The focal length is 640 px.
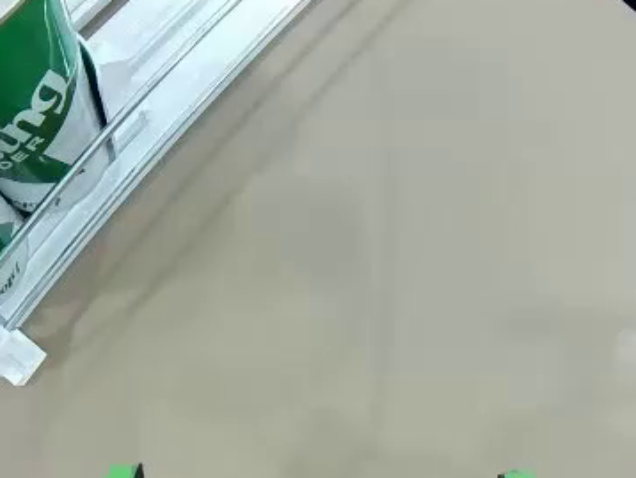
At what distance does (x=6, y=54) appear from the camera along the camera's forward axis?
145 millimetres

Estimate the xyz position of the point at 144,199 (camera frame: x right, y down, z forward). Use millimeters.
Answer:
(-75, -18, 270)

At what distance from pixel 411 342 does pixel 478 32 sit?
168mm

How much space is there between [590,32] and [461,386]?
219mm

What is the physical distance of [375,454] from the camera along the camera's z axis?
259mm

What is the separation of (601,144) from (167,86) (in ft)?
0.73

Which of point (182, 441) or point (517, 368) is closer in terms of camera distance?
point (182, 441)

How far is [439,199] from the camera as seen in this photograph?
292mm

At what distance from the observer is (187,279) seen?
0.868 ft

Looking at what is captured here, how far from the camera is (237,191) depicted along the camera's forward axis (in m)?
0.28

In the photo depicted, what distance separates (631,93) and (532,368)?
0.17 meters

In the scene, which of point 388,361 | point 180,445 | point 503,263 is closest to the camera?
point 180,445

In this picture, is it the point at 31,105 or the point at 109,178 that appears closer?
the point at 31,105

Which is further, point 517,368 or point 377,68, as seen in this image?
point 377,68

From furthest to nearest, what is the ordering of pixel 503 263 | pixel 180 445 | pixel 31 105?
pixel 503 263 → pixel 180 445 → pixel 31 105

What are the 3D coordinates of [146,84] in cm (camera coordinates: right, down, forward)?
(-7.6, -7.0, 27.4)

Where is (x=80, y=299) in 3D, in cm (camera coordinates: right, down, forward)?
(-10.0, 2.4, 25.5)

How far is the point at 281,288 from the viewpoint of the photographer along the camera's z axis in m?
0.27

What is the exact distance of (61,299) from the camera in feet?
0.83

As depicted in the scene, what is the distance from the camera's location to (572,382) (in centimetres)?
28.2

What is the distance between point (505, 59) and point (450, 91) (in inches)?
1.62

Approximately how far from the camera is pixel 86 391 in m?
0.25

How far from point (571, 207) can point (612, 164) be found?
0.04m
